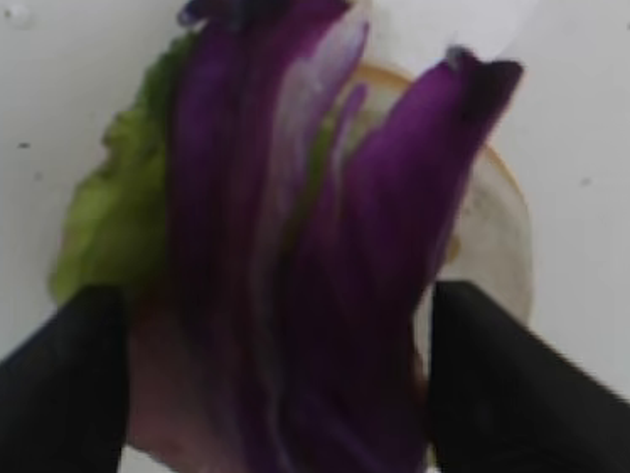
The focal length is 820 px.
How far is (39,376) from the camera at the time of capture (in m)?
0.090

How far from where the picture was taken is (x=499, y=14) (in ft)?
0.515

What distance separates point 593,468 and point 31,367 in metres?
0.058

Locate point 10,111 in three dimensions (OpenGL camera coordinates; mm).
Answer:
(-55, 23, -146)

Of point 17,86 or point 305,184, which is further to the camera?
point 17,86

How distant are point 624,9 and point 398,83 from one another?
0.160 feet

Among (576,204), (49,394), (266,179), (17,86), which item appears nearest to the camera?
(49,394)

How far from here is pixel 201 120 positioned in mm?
120

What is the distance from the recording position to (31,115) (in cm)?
14.7

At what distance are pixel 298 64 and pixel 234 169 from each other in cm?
1.8

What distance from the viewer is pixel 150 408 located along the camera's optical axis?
13.2cm

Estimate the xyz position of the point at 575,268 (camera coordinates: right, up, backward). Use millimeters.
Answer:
(57, -7, -188)

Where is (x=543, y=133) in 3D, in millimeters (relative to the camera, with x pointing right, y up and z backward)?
(47, 21, -171)

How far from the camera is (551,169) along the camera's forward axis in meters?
0.175

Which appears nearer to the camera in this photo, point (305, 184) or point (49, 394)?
point (49, 394)

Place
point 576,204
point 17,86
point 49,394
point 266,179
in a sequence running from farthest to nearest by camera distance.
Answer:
point 576,204, point 17,86, point 266,179, point 49,394

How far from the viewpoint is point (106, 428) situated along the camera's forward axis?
0.109 meters

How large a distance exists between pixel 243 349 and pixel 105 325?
0.022 m

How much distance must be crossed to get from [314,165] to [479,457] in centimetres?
4.4

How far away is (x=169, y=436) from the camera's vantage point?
0.433 ft

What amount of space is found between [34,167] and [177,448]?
59 mm

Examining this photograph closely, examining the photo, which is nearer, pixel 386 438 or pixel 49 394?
pixel 49 394

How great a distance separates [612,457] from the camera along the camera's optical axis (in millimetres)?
76
